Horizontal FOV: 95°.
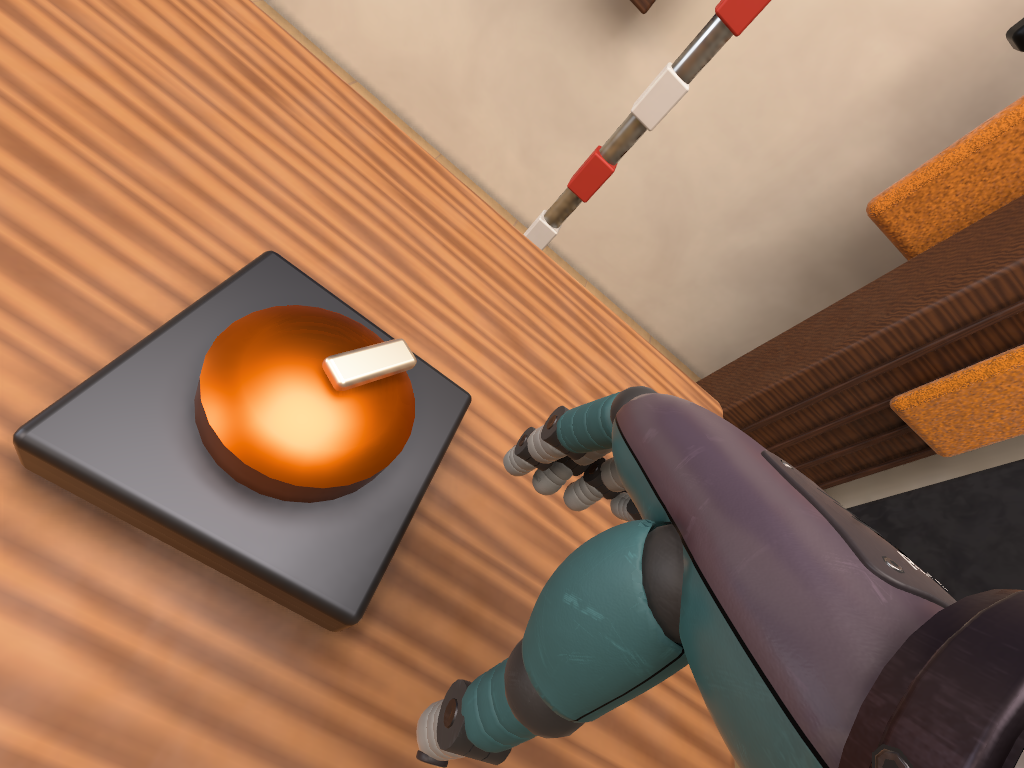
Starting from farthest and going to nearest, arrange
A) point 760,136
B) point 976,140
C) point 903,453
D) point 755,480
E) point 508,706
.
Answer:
point 760,136 > point 903,453 > point 976,140 > point 508,706 > point 755,480

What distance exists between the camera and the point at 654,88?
32.41 inches

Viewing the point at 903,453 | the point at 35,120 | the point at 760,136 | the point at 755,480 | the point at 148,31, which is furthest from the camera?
the point at 760,136

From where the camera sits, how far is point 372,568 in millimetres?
204

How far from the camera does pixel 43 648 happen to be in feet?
0.525

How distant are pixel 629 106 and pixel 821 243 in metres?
0.854

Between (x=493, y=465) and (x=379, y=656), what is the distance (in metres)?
0.125

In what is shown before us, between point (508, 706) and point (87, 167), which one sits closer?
point (508, 706)

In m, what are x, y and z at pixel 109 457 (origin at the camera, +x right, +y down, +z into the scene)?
(-0.145, 0.027, 0.171)

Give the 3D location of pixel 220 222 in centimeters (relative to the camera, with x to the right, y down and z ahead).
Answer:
(-17.1, -9.5, 27.8)

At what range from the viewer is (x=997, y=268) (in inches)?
41.89

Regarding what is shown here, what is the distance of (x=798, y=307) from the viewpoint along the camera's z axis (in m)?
1.906

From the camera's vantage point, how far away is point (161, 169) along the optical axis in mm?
272

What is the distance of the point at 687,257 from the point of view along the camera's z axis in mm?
1901

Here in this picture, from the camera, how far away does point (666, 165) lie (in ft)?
5.579

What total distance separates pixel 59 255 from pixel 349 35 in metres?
1.960

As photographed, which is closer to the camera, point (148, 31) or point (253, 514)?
point (253, 514)

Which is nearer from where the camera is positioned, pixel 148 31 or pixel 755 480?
pixel 755 480

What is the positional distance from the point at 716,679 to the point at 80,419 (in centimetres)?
21.4

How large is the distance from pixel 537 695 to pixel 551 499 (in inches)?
8.54

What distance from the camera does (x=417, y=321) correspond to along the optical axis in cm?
32.9

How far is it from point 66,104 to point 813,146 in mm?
1876

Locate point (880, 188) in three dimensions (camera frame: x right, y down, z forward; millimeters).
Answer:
(1216, -645, 1561)
